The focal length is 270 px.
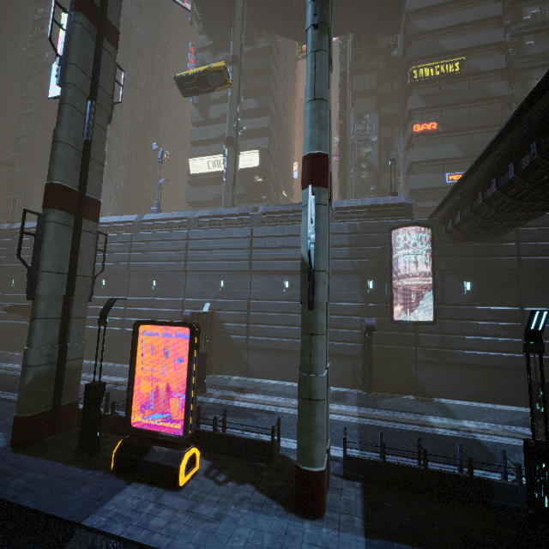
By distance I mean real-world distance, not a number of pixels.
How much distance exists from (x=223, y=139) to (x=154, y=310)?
27.1 m

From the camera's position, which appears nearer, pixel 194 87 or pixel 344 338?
pixel 344 338

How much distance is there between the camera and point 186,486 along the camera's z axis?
8.34 m

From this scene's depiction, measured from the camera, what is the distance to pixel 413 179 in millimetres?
28750

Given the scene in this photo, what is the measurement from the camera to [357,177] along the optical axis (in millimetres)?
31984

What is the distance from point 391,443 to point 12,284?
38126 mm

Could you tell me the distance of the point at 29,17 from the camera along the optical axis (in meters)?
67.6

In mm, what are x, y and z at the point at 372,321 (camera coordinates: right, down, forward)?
(5672, 2700, 15852)

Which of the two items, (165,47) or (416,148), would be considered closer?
(416,148)

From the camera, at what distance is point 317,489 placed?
23.8 feet

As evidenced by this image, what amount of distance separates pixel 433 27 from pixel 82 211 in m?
39.8

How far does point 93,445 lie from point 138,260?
18.1 metres

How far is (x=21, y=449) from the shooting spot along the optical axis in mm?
10070

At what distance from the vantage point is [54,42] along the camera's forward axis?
161 ft

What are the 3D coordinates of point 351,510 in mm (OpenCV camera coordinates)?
(2117, 6518, 7570)

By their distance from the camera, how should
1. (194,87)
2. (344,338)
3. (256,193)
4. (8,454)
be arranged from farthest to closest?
(256,193) > (194,87) > (344,338) > (8,454)

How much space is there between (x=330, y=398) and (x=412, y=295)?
29.0 feet

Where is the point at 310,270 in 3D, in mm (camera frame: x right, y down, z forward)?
(999, -108, 7703)

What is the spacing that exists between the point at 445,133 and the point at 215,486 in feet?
116

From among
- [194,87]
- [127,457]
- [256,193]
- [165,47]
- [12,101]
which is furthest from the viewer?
[12,101]

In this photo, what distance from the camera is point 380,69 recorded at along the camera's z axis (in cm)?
3428

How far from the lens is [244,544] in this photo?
6.40m

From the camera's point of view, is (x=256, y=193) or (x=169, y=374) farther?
(x=256, y=193)
